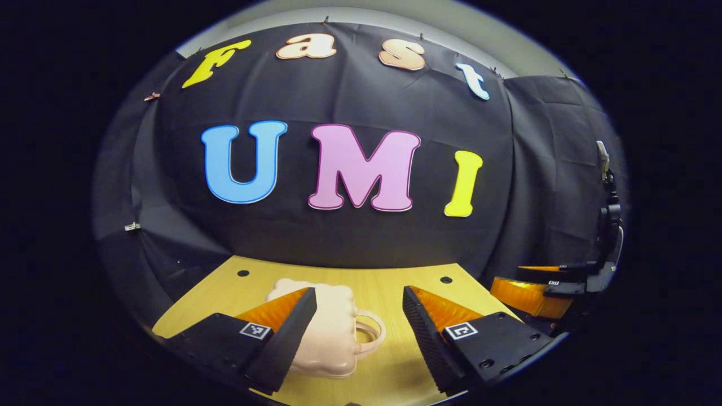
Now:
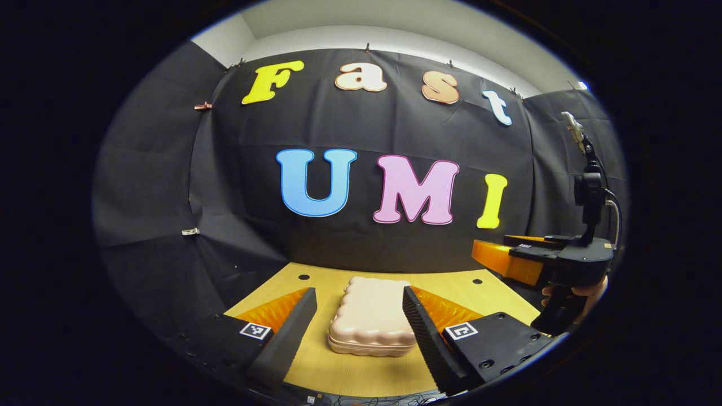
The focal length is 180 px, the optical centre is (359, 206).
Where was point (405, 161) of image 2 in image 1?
[348, 131]
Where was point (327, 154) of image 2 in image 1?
[252, 129]
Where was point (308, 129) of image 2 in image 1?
[236, 104]
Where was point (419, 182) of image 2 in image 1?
[367, 158]
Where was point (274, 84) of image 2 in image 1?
[215, 64]
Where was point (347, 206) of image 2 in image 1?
[277, 189]
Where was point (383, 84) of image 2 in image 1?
[332, 51]
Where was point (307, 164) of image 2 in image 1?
[231, 142]
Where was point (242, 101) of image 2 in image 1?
[183, 85]
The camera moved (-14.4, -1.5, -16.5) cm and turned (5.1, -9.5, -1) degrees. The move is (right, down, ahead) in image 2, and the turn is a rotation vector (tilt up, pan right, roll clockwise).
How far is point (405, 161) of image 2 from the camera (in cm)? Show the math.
Match in image 1: (348, 131)
Lens distortion: too large to triangulate
Estimated depth ~ 78.8 cm
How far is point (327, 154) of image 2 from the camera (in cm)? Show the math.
Match in image 1: (252, 129)
Lens distortion: too large to triangulate
Estimated depth ~ 79.1 cm
